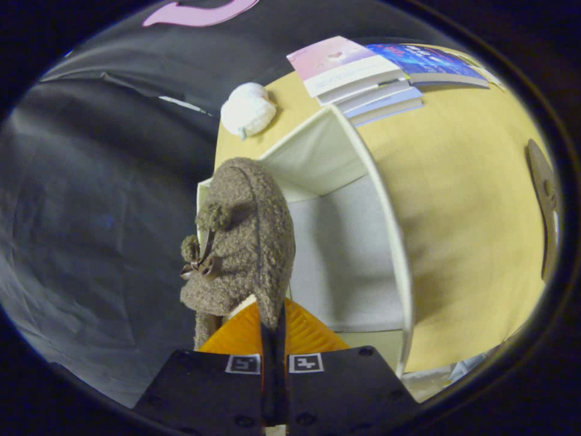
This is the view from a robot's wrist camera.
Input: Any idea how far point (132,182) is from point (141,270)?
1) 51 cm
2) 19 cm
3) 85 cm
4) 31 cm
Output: 4) 31 cm
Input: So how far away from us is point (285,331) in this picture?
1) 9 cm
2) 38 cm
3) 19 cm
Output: 1) 9 cm
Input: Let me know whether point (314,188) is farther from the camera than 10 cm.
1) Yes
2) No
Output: 1) Yes
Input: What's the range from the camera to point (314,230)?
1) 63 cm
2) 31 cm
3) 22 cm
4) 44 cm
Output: 2) 31 cm
